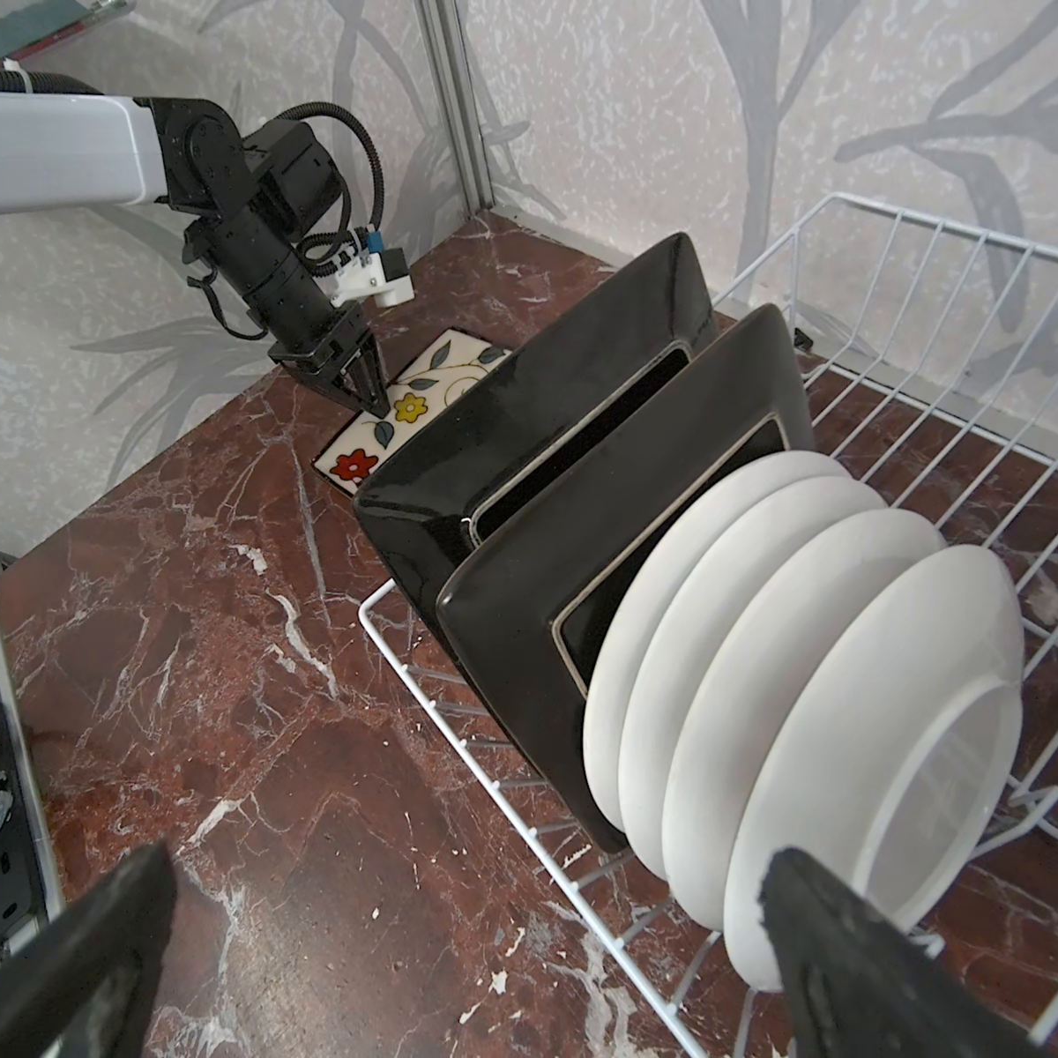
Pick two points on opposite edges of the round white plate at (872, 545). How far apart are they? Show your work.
True size ≈ 16.6 cm
Edge pixels: (667, 880), (882, 508)
Apparent size = sqrt((882 - 667)^2 + (880 - 508)^2) = 430 px
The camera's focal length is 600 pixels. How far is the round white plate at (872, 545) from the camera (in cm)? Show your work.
Distance from the camera = focal length * true size / apparent size = 600 * 16.6 / 430 = 23.2 cm
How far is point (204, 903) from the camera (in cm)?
40.1
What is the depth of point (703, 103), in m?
0.503
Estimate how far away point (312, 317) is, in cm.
50.9
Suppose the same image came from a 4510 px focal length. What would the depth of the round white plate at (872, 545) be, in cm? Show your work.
Distance from the camera = focal length * true size / apparent size = 4510 * 16.6 / 430 = 174.1 cm
